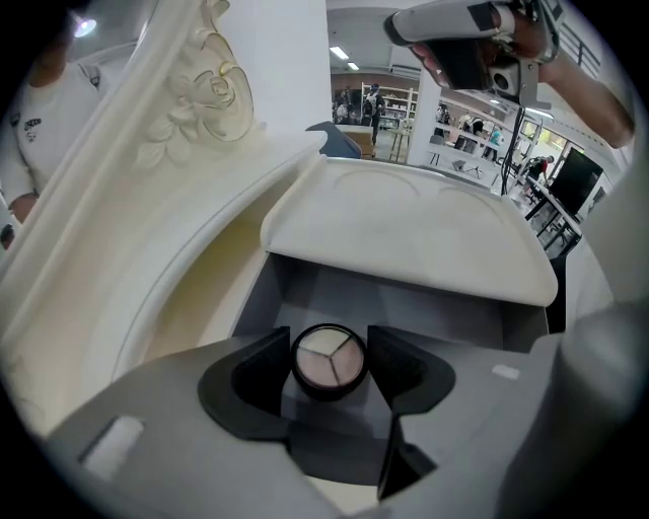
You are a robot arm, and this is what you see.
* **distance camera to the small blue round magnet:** No small blue round magnet in this image.
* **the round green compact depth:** Round green compact not found.
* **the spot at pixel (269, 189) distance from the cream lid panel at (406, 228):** 5.3 in.
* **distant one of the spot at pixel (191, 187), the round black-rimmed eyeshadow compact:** The spot at pixel (191, 187).
